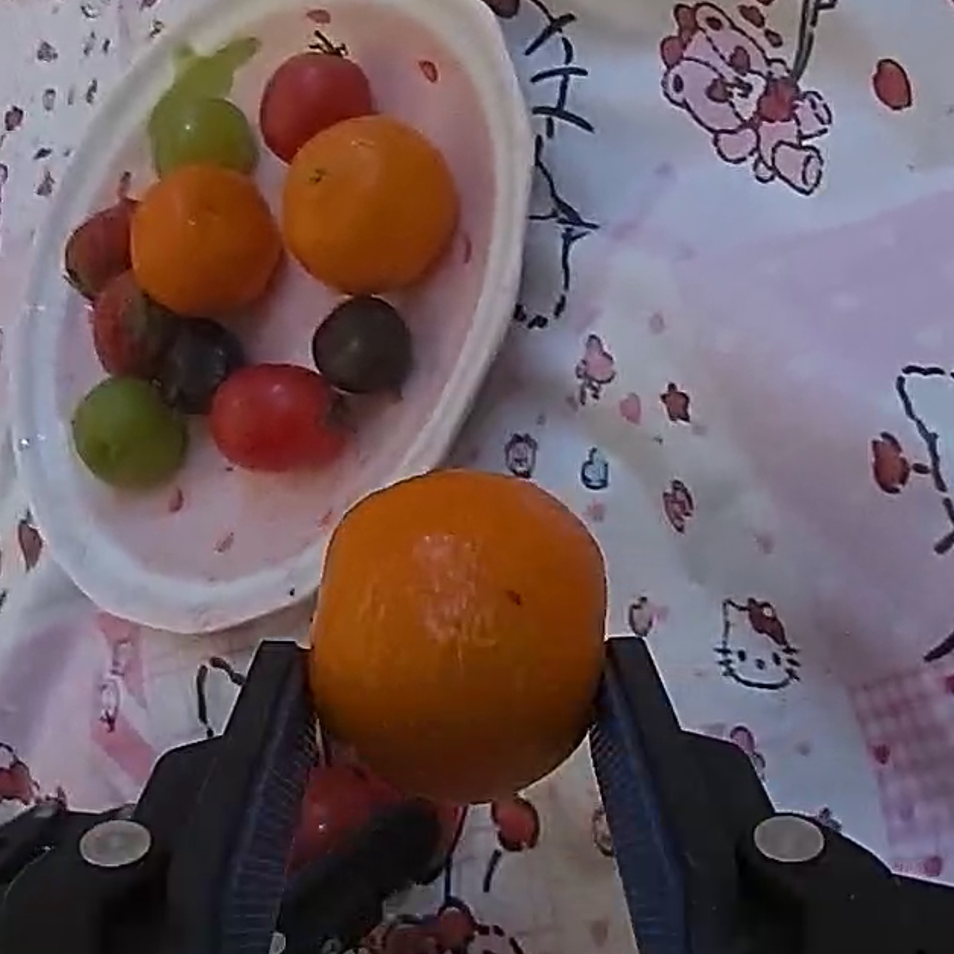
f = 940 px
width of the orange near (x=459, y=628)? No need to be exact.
about 3 cm
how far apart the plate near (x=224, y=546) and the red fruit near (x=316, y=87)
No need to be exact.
about 13 cm
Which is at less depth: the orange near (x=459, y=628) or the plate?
the orange
